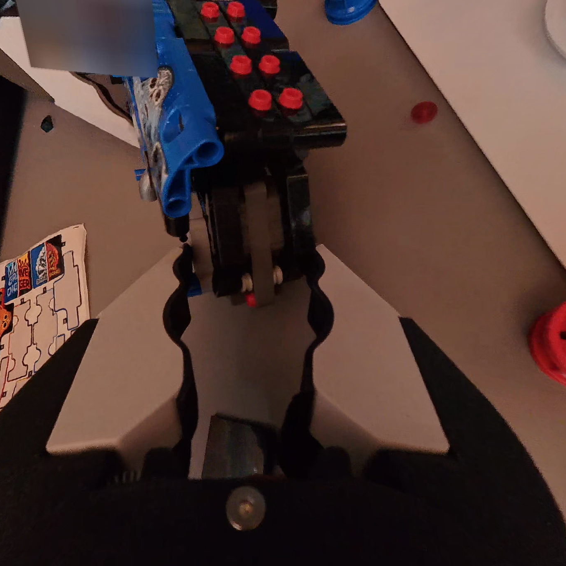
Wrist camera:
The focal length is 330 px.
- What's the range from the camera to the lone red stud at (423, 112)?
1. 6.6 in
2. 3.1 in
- 1
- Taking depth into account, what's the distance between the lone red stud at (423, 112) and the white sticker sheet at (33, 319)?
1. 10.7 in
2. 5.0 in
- 1
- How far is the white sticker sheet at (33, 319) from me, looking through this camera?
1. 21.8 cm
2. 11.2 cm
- 1
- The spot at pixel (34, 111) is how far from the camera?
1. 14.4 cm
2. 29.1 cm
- 2
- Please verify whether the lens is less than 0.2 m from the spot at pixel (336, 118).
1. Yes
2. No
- 1
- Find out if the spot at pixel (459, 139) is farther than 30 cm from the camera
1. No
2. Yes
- 1
